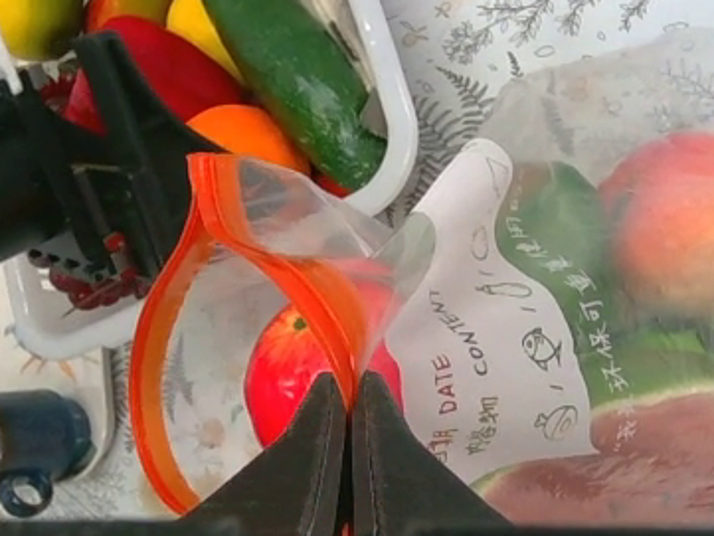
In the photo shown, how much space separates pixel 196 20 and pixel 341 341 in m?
0.356

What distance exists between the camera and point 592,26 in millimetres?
414

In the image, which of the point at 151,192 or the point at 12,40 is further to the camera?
the point at 12,40

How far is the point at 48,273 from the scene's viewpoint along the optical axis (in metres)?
0.459

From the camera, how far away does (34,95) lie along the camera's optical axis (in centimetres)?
29.5

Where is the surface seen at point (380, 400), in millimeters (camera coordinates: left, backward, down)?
(-4, -123, 21)

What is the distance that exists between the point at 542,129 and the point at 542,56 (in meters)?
0.049

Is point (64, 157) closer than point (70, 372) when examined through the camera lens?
Yes

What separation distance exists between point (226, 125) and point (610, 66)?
0.656 feet

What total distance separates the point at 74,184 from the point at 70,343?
14.5cm

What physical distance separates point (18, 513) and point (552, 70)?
42.0cm

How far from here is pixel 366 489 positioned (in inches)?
3.50

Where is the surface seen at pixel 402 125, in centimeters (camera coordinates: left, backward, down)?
(-2.0, -34.2, -6.2)

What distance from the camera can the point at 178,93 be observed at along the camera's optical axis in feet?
1.363

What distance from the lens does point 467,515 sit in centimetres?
8.0

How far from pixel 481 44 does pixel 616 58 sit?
0.076 m

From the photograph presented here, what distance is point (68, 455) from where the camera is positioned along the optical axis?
1.718 ft

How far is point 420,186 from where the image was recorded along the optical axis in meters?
0.449

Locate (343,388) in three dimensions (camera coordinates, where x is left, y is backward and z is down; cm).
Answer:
(0.2, -12.8, 2.0)

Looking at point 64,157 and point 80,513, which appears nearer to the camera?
point 64,157

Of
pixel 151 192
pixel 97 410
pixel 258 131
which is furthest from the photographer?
pixel 97 410

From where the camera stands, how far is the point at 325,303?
13.2 centimetres

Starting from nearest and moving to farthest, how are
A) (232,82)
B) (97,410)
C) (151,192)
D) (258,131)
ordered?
(151,192) < (258,131) < (232,82) < (97,410)
